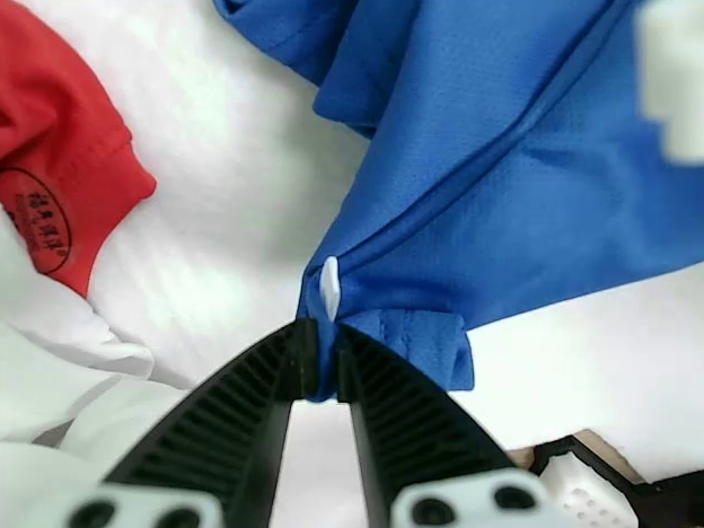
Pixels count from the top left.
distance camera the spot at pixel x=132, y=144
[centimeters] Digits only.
14.8
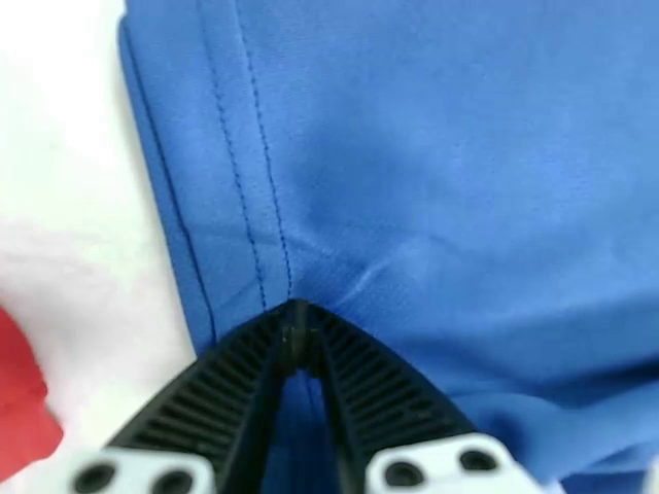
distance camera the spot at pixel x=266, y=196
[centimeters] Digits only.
11.0
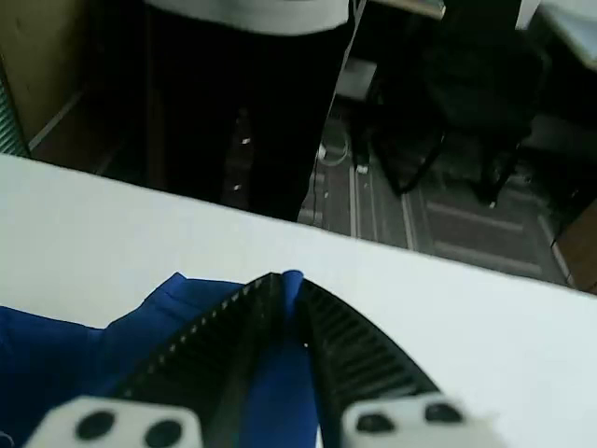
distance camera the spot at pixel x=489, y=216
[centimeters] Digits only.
200.9
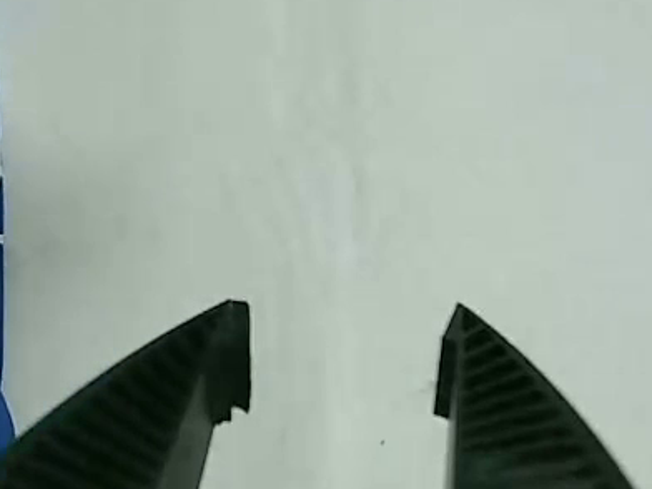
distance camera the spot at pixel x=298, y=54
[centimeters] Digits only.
24.3
